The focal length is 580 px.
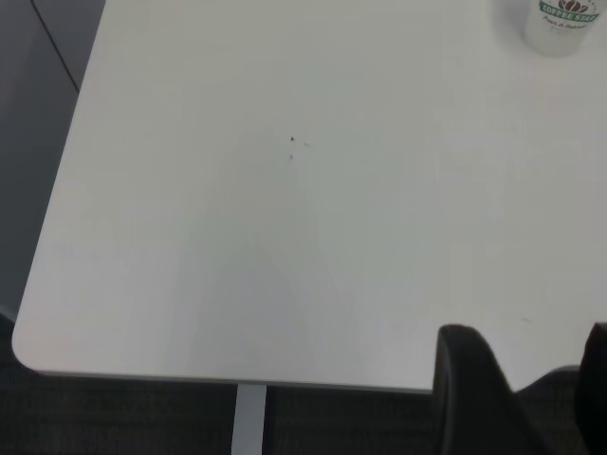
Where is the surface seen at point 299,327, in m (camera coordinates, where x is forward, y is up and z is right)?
(0.483, -0.078, -0.009)

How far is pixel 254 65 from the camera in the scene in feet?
2.00

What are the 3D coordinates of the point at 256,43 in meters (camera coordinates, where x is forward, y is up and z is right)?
(0.623, 0.205, -0.057)

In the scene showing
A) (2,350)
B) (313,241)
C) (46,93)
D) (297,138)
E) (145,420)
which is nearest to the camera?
(313,241)

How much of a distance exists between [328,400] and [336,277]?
84.2cm

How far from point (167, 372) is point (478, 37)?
462 millimetres

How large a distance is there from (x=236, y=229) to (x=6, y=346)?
3.578 feet

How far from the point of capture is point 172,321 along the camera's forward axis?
0.49 meters

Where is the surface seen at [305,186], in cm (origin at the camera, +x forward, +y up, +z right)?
(54.4, 4.5, -0.4)

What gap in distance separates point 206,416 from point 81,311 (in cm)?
85.9

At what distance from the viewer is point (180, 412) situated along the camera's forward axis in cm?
128.6

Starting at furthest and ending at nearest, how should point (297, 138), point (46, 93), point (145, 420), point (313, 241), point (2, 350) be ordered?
point (2, 350)
point (145, 420)
point (46, 93)
point (297, 138)
point (313, 241)

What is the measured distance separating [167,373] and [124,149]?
0.741ft

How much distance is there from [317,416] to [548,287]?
2.832 feet

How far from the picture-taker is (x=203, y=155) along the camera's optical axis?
560 millimetres

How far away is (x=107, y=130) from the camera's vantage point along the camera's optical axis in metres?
0.57

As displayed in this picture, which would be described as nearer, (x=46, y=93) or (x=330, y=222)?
(x=330, y=222)

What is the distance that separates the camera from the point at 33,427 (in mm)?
1279

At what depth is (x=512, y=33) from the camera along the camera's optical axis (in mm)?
625

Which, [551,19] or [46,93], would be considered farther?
[46,93]

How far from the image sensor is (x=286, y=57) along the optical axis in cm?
61.4

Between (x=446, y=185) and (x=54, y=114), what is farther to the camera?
(x=54, y=114)

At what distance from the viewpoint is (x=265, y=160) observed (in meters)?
0.56
